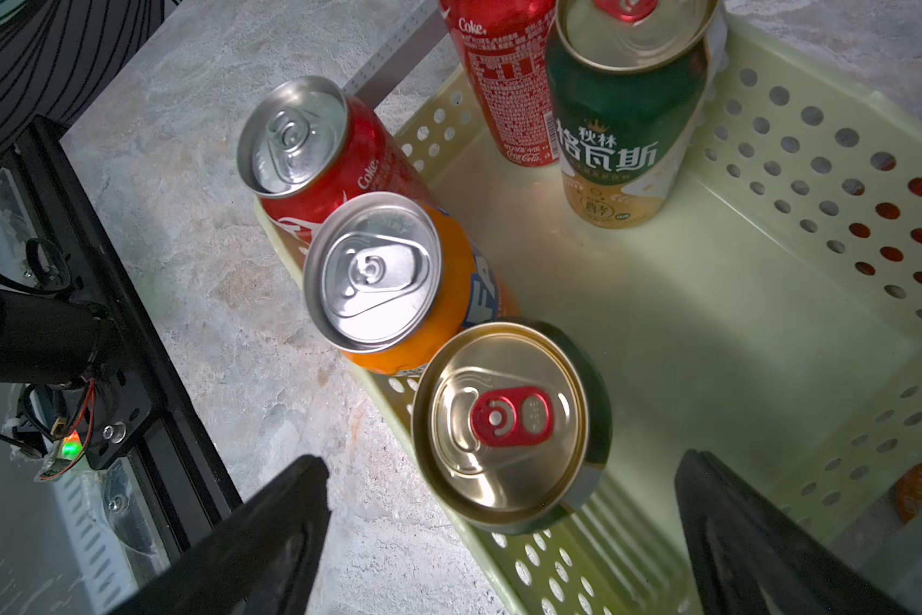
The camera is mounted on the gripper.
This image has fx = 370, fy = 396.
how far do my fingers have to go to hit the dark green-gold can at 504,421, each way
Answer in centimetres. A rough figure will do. 0cm to the left / 1cm up / 2cm forward
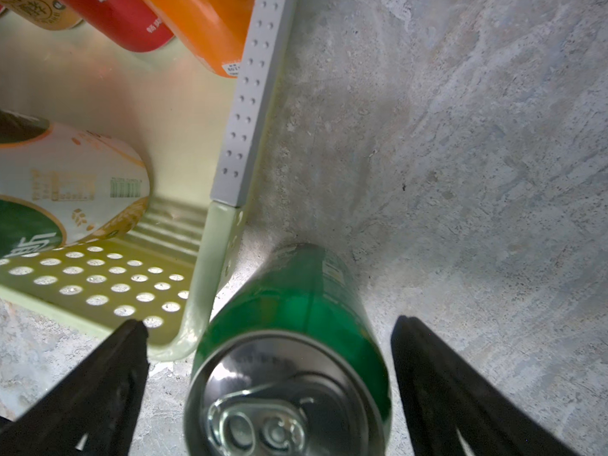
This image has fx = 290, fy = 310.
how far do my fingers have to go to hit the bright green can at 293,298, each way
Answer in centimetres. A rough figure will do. 0cm to the right / 3cm up / 1cm forward
